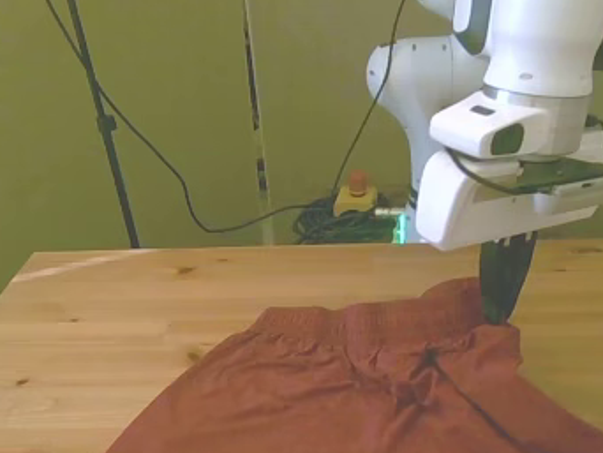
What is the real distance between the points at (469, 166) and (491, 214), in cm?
5.7
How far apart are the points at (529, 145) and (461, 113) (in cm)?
6.0
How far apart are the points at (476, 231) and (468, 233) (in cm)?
1.0
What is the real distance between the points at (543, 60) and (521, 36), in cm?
2.5
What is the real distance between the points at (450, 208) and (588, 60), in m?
0.151
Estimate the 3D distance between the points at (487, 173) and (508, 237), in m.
0.088
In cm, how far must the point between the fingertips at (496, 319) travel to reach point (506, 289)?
4.0
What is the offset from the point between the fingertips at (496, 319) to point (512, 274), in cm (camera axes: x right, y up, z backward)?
0.7, 4.3, 3.3
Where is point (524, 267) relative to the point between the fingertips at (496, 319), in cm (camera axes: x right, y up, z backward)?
2.0, 4.9, 2.7
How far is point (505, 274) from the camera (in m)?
0.614
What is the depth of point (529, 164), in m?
0.553
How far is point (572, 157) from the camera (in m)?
0.588
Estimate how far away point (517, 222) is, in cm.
58.3
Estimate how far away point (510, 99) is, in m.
0.527
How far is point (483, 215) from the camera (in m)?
0.557
